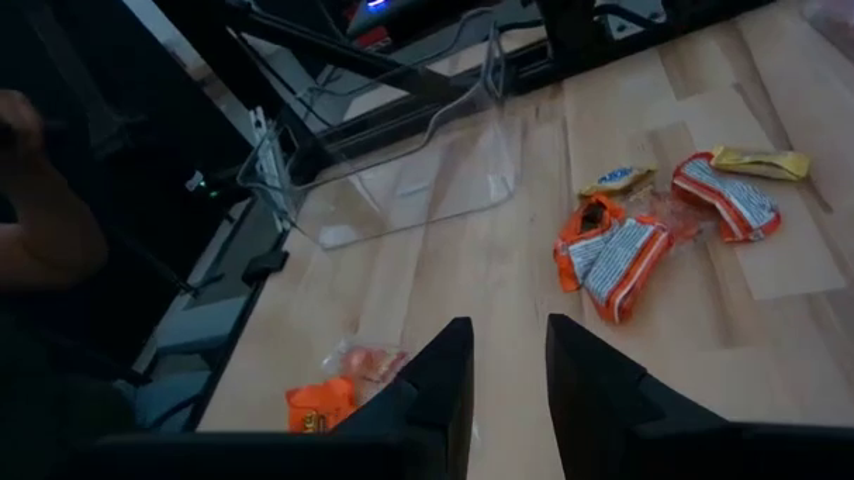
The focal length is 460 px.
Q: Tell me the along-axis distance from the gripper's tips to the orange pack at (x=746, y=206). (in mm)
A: Around 167 mm
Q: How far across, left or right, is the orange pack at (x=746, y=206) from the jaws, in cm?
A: Right: 16.3 cm
